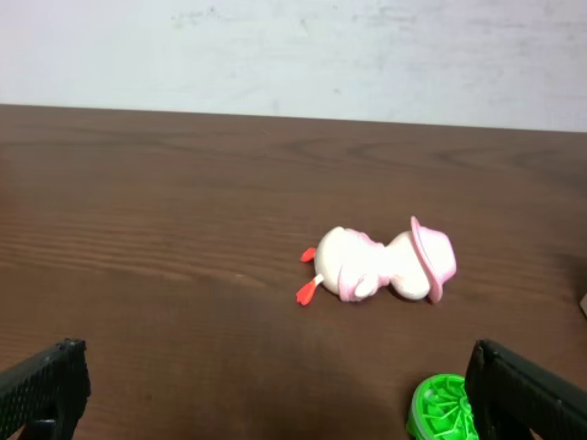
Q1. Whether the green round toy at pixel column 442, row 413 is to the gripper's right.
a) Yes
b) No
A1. a) Yes

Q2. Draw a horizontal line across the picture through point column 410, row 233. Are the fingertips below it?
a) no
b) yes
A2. b) yes

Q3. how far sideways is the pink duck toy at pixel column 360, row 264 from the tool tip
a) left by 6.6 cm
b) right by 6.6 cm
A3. b) right by 6.6 cm

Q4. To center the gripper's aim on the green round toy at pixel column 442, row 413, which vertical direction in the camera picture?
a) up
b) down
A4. b) down

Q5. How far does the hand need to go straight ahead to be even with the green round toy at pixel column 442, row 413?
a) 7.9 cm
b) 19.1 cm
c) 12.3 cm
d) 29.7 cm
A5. a) 7.9 cm

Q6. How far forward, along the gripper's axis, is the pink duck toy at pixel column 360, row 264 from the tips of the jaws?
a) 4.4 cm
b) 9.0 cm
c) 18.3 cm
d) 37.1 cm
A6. c) 18.3 cm

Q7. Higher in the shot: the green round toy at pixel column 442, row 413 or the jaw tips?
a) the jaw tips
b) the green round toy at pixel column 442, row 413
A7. a) the jaw tips

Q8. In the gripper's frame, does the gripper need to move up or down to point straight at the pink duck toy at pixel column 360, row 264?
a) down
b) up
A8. a) down

